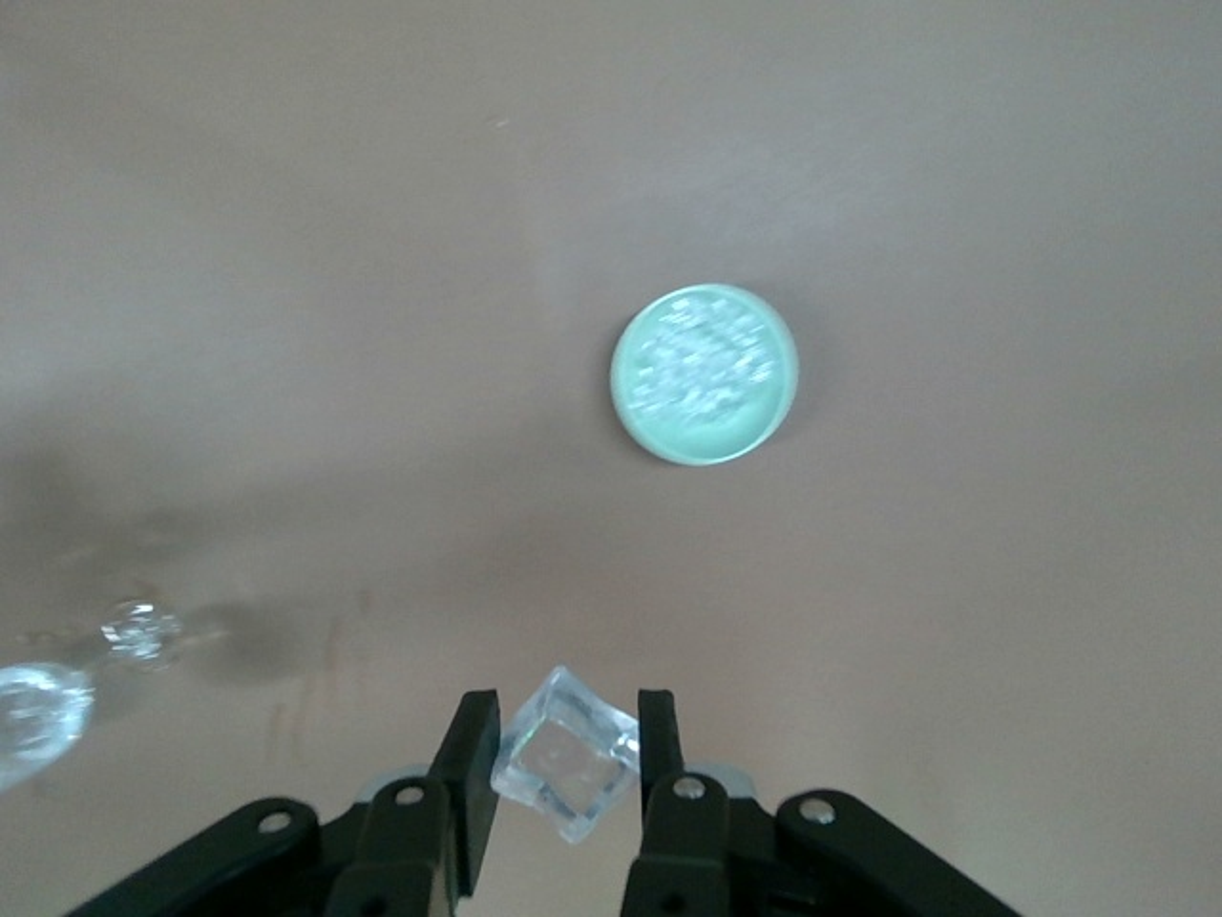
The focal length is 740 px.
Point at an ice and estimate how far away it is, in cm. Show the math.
Position in the image: (569, 749)
Edge pixels: (514, 716), (620, 796)
Span in pixels = √((620 - 514)² + (796 - 716)²) = 133 px
True span ≈ 3.1 cm
Distance = focal length · true span / span in pixels = 740 · 3.1 / 133 = 17.2 cm
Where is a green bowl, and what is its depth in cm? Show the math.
Position in the image: (707, 362)
Edge pixels: (611, 375), (797, 375)
Span in pixels = 797 - 611 = 186 px
True span ≈ 14.1 cm
Distance = focal length · true span / span in pixels = 740 · 14.1 / 186 = 56.1 cm
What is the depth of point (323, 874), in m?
0.108
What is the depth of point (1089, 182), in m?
0.568
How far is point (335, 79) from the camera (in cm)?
56.6
